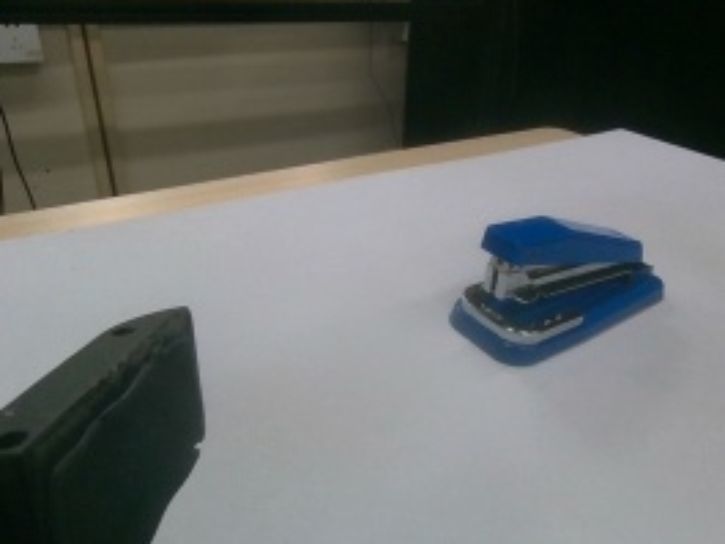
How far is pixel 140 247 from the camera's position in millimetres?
386

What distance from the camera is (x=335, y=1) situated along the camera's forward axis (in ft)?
4.687

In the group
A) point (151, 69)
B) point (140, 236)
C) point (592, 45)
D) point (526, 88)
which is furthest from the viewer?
point (151, 69)

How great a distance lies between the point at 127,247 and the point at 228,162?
51.82 inches

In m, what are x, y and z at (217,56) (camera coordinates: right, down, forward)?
(-0.358, -0.539, 1.536)

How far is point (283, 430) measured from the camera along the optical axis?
9.69 inches

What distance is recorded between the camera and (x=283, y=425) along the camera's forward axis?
0.249 meters

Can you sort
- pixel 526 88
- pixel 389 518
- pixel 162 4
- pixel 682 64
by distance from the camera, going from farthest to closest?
1. pixel 162 4
2. pixel 526 88
3. pixel 682 64
4. pixel 389 518

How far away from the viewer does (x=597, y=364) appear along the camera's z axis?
0.948 ft

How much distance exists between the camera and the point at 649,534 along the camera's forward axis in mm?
202

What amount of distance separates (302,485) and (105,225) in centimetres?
26.3

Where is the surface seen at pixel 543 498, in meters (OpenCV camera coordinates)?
(0.068, 0.086, 0.216)

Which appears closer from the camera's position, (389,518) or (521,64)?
(389,518)

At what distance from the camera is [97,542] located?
66 millimetres

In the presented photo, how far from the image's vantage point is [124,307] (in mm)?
325

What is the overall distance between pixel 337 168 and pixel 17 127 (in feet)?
3.375

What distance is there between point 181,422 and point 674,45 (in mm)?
1039

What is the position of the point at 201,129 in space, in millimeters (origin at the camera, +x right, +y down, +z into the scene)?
(-411, -365, 1581)

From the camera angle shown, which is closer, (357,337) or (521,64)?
(357,337)

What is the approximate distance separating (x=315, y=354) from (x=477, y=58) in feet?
3.930

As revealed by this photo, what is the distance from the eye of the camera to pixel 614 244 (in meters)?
0.315

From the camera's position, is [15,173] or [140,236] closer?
[140,236]

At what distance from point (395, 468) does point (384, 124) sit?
1778mm
